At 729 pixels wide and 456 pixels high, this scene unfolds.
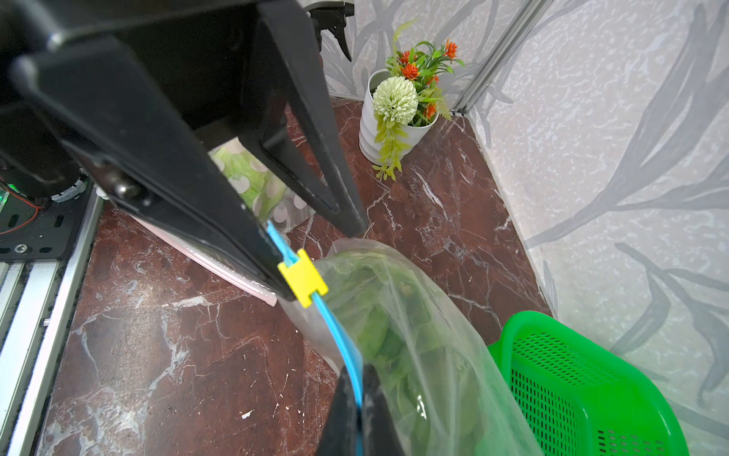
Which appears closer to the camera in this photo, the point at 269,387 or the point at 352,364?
the point at 352,364

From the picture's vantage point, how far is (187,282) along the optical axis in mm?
328

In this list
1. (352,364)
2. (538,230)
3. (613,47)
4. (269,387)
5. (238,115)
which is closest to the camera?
(352,364)

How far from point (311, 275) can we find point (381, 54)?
2.070ft

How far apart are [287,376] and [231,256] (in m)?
0.28

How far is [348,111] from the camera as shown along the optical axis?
547 mm

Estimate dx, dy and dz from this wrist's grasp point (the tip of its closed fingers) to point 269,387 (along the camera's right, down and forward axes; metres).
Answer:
(-0.105, 0.125, 0.211)

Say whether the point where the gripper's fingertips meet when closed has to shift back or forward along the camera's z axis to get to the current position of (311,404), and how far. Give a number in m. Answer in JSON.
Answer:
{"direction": "forward", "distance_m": 0.216}

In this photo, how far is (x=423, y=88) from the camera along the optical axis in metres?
0.40

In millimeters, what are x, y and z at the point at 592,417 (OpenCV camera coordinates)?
(362, 268, 391)

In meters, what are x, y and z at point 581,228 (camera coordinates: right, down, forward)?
(0.409, -0.003, 0.464)

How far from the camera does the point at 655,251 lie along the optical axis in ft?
1.23

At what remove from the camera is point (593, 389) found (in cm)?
38.4

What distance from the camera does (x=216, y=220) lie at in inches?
2.81

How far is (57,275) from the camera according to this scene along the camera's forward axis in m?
0.30

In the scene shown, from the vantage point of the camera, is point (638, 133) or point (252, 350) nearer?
point (252, 350)

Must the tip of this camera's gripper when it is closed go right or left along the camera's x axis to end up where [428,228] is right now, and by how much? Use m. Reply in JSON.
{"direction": "right", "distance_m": 0.135}

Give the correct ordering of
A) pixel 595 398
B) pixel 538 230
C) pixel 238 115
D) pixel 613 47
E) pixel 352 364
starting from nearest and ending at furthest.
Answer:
1. pixel 352 364
2. pixel 238 115
3. pixel 595 398
4. pixel 613 47
5. pixel 538 230

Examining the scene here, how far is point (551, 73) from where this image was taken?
505 mm

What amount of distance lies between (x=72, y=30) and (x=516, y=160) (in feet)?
2.25

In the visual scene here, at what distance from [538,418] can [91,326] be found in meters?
0.59

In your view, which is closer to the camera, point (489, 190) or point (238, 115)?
point (238, 115)

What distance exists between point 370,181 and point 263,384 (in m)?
0.34

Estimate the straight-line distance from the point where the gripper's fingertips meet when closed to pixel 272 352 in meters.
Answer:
0.27

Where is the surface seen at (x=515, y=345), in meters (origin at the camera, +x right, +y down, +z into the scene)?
(0.243, 0.165, 0.389)

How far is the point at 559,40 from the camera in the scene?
0.49 meters

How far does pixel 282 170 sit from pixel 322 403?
0.30m
